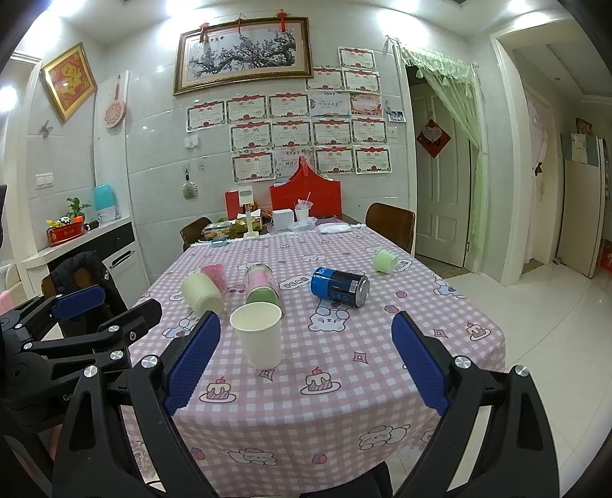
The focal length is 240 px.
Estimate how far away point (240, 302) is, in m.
0.517
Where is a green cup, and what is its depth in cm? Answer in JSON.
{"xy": [385, 260], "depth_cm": 57.5}
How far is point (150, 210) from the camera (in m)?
1.414
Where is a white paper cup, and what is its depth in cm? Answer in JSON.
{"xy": [256, 322], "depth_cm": 34.6}
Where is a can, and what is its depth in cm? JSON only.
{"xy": [330, 284], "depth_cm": 46.9}
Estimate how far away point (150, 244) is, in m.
1.483
